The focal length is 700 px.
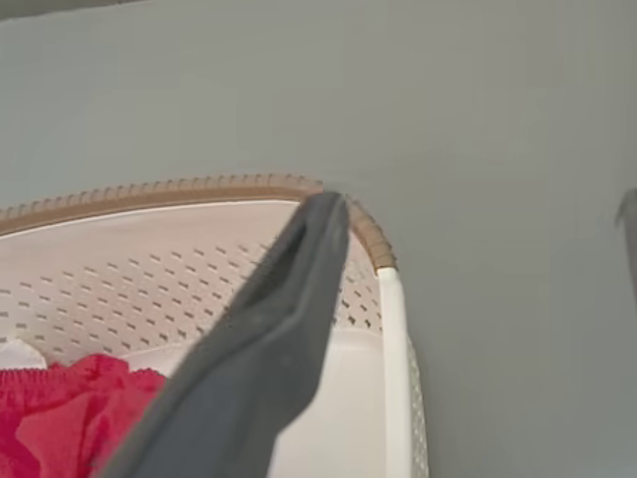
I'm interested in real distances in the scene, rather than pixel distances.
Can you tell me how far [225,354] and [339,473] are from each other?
33.4 centimetres

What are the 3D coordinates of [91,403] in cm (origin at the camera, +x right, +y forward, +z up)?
(-10.9, 38.4, -8.0)

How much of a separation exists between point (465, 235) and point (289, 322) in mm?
367

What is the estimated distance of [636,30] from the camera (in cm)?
47.1

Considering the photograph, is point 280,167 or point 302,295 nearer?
point 302,295

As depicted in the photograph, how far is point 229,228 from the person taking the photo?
354 mm

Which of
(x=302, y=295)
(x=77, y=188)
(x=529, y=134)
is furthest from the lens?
(x=77, y=188)

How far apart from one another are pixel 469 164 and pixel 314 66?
163 mm

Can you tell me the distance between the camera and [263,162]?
1.721ft

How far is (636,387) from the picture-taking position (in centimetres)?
36.6

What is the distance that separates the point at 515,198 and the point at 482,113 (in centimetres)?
7.6

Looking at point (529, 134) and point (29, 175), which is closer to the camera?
point (529, 134)

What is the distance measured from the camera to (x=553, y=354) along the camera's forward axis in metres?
0.390

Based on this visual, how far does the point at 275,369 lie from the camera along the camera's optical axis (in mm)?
87

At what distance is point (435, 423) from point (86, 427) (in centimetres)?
17.6

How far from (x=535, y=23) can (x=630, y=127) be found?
4.77 inches

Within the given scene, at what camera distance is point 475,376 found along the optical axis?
40.0 cm

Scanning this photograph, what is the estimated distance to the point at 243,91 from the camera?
56.5 centimetres

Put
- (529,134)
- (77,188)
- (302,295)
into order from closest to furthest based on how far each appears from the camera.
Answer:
(302,295), (529,134), (77,188)

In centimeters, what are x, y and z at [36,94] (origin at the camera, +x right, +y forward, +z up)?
(-23.8, 64.2, 12.5)

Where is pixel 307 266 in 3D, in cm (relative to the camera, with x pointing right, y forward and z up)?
(-0.1, 9.6, -0.4)

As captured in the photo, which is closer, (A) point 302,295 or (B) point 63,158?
(A) point 302,295

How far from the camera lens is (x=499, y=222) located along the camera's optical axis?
439mm
